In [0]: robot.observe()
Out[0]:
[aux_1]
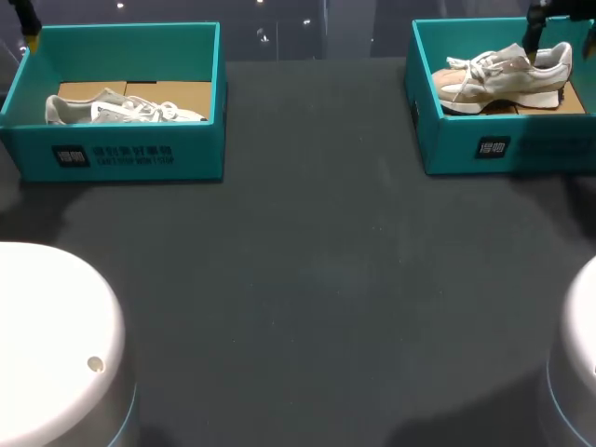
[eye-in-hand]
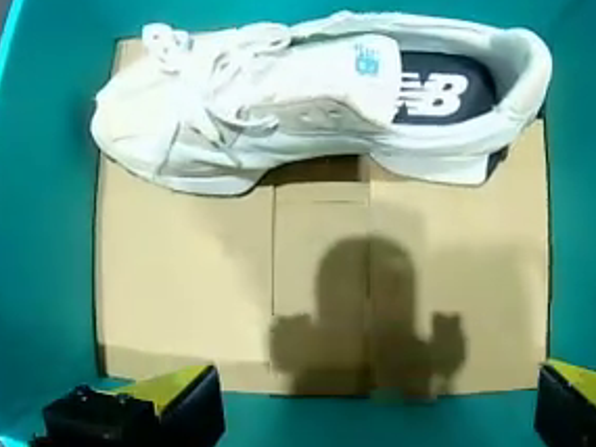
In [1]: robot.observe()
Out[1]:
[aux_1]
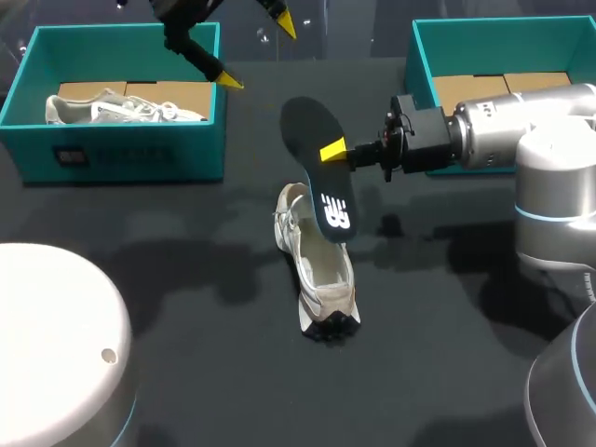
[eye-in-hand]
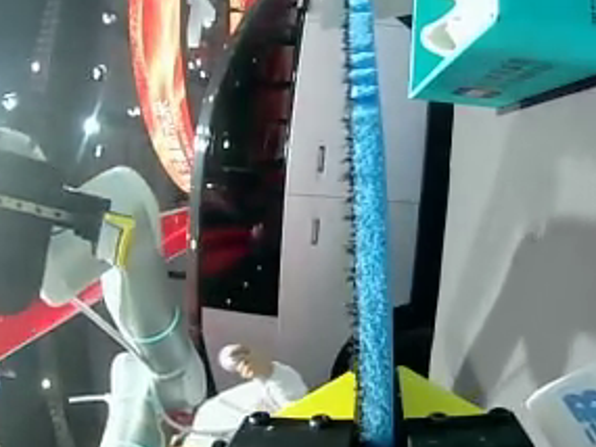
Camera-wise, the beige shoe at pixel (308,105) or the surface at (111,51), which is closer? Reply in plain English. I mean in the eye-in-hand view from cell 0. That's the beige shoe at pixel (308,105).
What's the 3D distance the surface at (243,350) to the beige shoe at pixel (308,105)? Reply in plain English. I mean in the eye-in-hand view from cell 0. About 18.5 cm.
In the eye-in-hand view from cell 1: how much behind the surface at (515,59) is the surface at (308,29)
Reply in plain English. About 211.2 cm further away.
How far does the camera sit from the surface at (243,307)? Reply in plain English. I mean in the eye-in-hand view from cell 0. It's 31.2 cm away.
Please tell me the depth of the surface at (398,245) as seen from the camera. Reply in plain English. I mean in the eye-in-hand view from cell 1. Maybe 260.8 cm.
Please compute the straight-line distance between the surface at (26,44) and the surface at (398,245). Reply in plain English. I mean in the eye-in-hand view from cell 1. Roughly 504.4 cm in a straight line.
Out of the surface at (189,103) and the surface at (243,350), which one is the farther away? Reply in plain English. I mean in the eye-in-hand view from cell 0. I think the surface at (243,350).
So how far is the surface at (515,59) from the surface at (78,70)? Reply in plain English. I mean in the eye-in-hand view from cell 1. It's about 628.0 cm.
